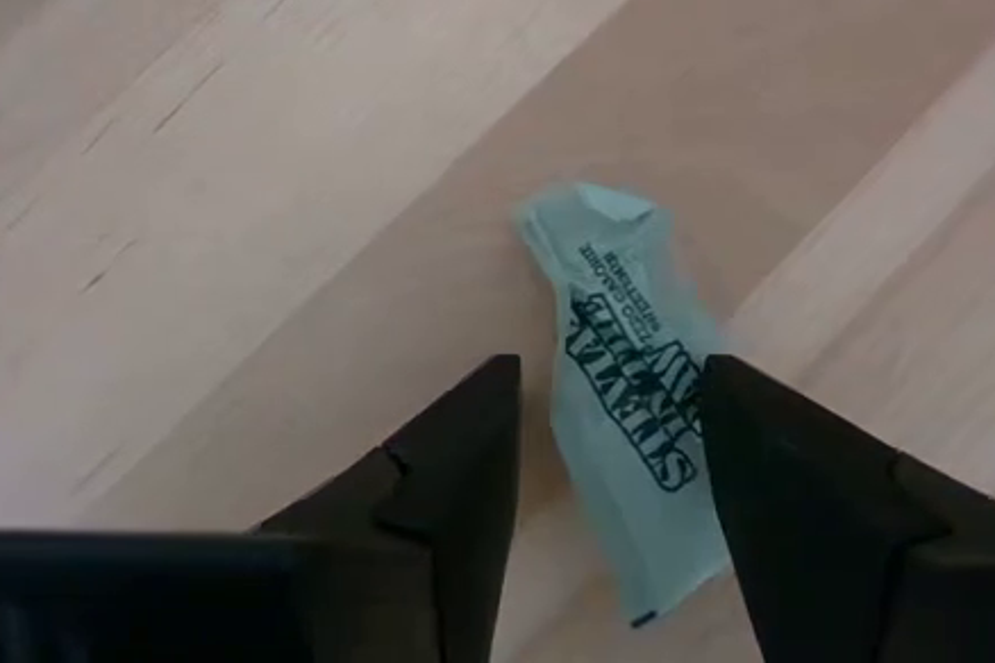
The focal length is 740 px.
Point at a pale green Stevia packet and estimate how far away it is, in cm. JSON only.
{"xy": [628, 357], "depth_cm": 9.8}
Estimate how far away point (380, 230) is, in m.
0.106
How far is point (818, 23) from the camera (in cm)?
11.1
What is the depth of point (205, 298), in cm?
10.4
